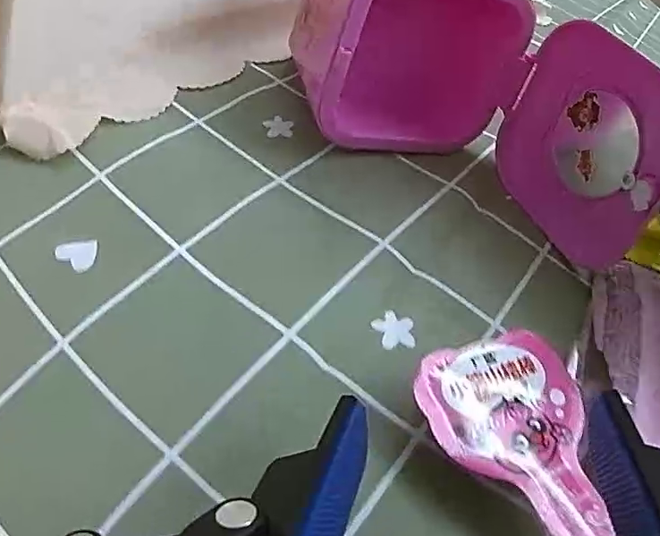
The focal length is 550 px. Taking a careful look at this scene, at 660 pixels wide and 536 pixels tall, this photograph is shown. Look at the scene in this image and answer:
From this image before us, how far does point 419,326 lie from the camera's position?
0.172 m

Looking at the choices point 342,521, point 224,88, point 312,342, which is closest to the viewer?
point 342,521

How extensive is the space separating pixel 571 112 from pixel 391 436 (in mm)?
142

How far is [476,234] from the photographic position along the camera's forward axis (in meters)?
0.204

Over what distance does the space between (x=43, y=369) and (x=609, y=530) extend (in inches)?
6.33

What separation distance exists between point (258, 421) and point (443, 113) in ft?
0.489

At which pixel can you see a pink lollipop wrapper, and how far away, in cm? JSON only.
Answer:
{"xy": [512, 431], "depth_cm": 13.3}

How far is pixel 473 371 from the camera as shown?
0.142m

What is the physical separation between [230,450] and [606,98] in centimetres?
17.5

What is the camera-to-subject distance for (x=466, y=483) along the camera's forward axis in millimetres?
140

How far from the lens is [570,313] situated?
187mm

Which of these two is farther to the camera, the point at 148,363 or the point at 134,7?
the point at 134,7

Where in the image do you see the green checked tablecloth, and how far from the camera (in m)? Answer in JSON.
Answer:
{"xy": [61, 333], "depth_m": 0.150}

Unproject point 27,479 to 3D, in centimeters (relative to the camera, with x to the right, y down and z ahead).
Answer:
(-8.3, 5.2, 12.1)

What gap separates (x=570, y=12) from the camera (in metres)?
0.421

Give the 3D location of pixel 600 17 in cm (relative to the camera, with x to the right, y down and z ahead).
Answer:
(24.6, -24.7, 44.3)

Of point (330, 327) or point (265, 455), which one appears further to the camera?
point (330, 327)

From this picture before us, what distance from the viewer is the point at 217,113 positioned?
0.225 meters

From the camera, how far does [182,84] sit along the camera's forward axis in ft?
0.756

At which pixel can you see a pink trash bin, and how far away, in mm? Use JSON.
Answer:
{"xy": [410, 55], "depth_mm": 201}
